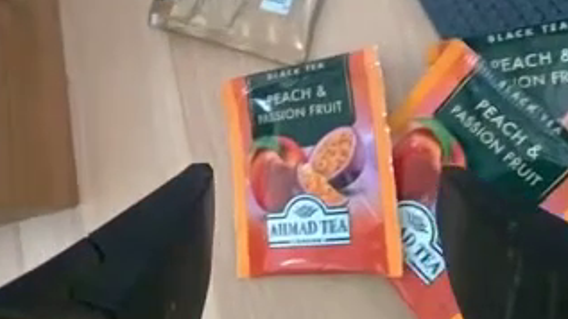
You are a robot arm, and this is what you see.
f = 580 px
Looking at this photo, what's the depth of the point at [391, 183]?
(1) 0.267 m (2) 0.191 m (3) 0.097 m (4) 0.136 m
2
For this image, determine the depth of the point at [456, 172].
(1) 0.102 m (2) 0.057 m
1
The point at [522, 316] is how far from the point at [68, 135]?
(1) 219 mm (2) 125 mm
1
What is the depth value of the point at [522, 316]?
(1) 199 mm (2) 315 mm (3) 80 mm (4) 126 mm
3
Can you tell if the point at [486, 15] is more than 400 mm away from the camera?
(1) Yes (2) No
2
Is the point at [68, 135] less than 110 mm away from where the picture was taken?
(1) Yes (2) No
2
